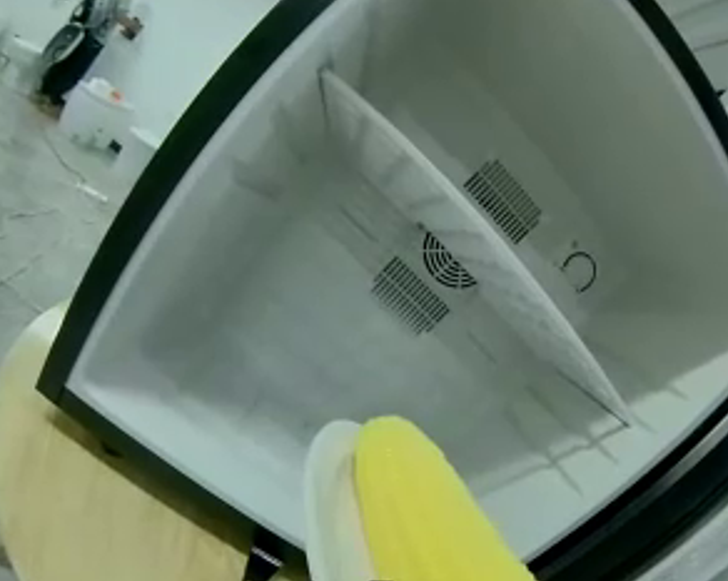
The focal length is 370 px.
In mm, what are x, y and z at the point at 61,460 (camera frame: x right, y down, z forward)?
(-217, 107, 200)

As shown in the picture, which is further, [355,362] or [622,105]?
[355,362]

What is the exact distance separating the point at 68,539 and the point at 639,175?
1.687 ft

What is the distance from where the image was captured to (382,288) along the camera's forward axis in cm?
42.4

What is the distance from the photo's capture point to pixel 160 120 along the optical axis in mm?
3018

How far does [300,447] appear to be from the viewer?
344mm

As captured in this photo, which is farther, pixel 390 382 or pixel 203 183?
pixel 390 382

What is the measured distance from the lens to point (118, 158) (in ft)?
9.305

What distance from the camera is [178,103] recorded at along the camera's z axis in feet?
9.875

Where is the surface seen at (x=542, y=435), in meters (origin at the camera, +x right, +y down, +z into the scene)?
(0.187, 0.139, 0.349)

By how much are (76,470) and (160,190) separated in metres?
0.202

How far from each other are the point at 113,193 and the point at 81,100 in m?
0.993

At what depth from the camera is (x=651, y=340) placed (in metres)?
0.332

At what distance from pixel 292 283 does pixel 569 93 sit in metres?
0.317

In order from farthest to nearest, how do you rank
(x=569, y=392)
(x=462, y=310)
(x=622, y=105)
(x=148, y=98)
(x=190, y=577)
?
(x=148, y=98)
(x=462, y=310)
(x=569, y=392)
(x=622, y=105)
(x=190, y=577)

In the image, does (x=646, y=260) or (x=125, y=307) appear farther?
(x=646, y=260)

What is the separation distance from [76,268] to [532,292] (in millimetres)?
1965

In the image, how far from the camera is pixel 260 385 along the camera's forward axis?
1.268 ft

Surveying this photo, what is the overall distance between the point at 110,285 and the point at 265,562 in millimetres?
228

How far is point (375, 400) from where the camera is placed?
0.441 meters

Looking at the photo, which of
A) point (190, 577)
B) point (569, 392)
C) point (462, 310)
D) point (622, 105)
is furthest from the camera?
point (462, 310)

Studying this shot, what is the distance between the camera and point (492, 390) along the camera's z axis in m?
0.441

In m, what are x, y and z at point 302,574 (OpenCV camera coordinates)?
(-0.051, 0.240, 0.257)
